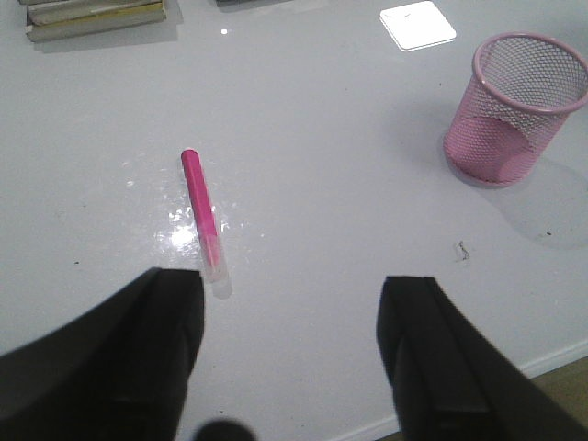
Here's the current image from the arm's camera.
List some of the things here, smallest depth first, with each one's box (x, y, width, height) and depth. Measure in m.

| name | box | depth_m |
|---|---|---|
| black object | [378, 277, 210, 164] | 0.077 |
| black object | [0, 268, 204, 173] | 0.080 |
| pink marker | [181, 149, 50, 149] | 0.363 |
| pink mesh pen holder | [444, 33, 144, 154] | 0.398 |
| book | [26, 1, 140, 41] | 0.529 |
| white square paper | [380, 1, 77, 50] | 0.533 |

